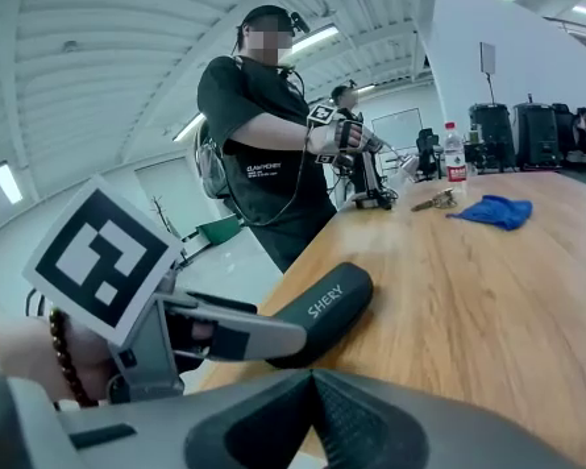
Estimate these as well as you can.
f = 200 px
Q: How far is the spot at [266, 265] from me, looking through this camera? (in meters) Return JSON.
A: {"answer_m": 2.642}
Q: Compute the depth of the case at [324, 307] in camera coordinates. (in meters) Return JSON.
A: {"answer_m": 0.190}
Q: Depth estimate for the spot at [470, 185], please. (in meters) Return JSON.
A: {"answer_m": 0.579}
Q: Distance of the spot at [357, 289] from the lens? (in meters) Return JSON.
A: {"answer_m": 0.209}
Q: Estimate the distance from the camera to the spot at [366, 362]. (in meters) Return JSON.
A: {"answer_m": 0.163}
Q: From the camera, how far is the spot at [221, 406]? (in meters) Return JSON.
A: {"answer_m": 0.053}
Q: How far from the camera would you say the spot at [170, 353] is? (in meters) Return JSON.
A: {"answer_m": 0.095}
